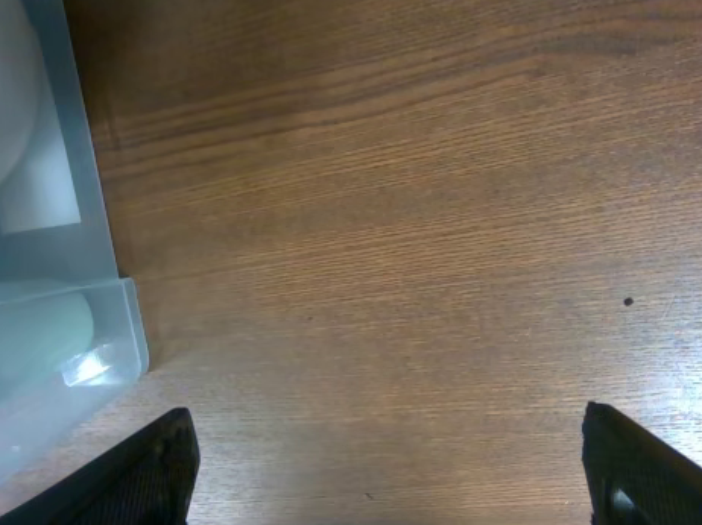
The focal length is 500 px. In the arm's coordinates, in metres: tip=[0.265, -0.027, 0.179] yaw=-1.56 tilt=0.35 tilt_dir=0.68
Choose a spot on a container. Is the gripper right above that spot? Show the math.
Container: pixel (23, 342)
Where the gripper would land: (456, 267)
Gap right in the picture ≈ -0.229 m
Gap up in the picture ≈ -0.041 m
Picture right, in the arm's axes = (cos(yaw), sin(yaw)) = (cos(-1.56), sin(-1.56)) = (0.011, -1.000)
Picture up, in the arm's axes = (-sin(yaw), cos(yaw)) = (1.000, 0.011)
Move = gap right * picture right + gap up * picture up = -0.229 * (0.011, -1.000) + (-0.041) * (1.000, 0.011) = (-0.044, 0.229) m
New position = tip + move = (0.265, -0.027) + (-0.044, 0.229) = (0.221, 0.202) m
Distance to move = sqrt((-0.044)^2 + 0.229^2) = 0.233 m
Lined up (within 0.02 m)? 0.233 >= 0.02, so no
